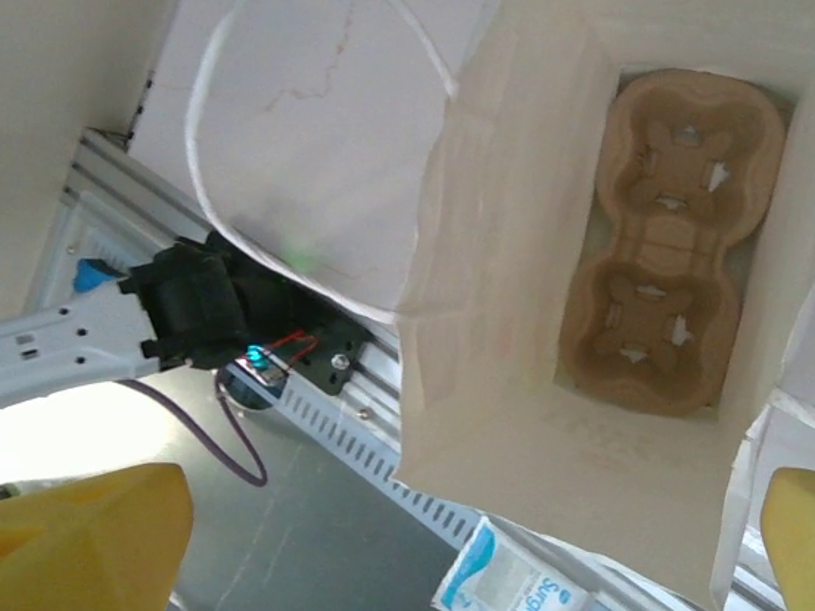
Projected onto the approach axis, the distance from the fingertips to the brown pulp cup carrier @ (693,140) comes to 13.2 in.
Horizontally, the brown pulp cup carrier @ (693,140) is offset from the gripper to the right.
